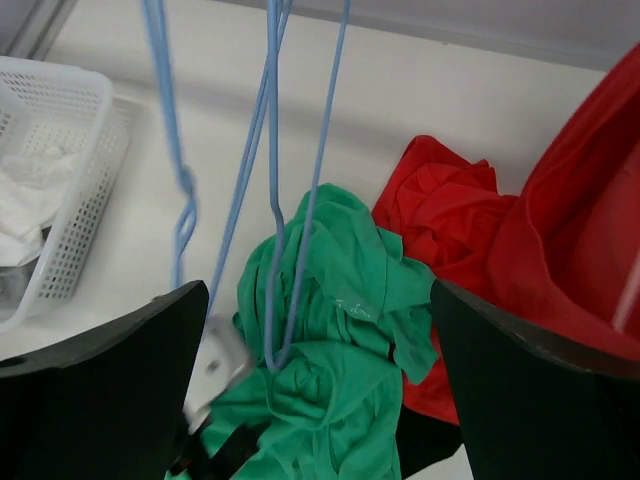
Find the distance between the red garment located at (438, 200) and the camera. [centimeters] About 45.6 cm.
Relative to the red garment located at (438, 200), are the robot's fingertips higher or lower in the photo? Lower.
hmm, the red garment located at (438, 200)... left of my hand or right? Right.
